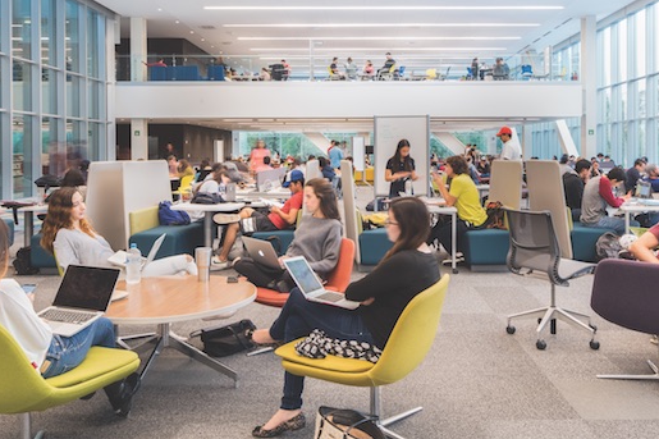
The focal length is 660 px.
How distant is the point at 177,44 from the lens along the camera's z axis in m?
23.9

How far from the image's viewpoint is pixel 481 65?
61.7 ft

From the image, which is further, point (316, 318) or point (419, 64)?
point (419, 64)

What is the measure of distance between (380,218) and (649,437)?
5.53 meters

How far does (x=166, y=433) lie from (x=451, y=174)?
5890 millimetres

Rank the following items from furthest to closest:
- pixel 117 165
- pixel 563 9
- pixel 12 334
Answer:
1. pixel 563 9
2. pixel 117 165
3. pixel 12 334

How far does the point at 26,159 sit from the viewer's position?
15217mm

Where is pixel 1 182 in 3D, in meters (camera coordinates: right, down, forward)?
(-6.92, -0.79, 14.17)

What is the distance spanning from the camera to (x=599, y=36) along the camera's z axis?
2202 cm

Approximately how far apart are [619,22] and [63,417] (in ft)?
68.4

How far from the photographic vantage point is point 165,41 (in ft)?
78.2

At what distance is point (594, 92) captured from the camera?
18.9m

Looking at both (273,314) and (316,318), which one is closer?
(316,318)

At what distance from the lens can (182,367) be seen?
4.44m

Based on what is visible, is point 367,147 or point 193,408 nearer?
point 193,408

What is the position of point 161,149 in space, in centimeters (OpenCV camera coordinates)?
(-628, -265, 2491)

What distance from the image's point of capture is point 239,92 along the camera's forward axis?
60.4 ft

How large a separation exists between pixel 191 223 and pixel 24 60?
890 centimetres

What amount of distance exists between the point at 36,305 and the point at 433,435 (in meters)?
4.52

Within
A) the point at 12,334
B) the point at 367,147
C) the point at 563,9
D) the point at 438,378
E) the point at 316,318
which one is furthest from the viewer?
the point at 367,147

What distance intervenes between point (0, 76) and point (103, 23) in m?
5.87

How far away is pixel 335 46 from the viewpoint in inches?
928

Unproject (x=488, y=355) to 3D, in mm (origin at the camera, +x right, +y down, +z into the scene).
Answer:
(1129, 963, 4651)
